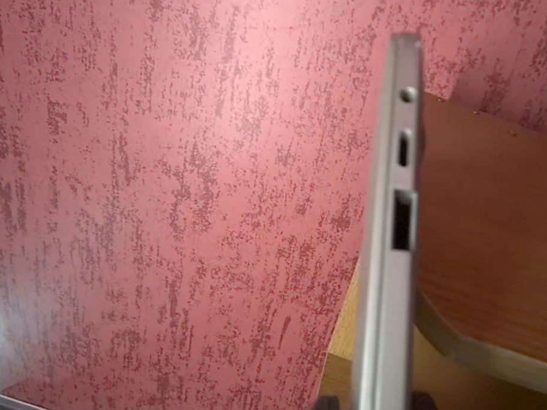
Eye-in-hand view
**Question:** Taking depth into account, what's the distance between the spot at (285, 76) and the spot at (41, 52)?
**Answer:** About 0.283 meters

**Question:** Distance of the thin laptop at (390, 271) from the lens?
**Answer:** About 0.081 meters

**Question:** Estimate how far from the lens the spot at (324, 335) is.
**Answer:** About 0.596 meters

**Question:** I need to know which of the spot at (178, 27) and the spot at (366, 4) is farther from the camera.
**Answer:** The spot at (178, 27)

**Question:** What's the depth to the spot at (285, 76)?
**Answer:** About 0.444 meters

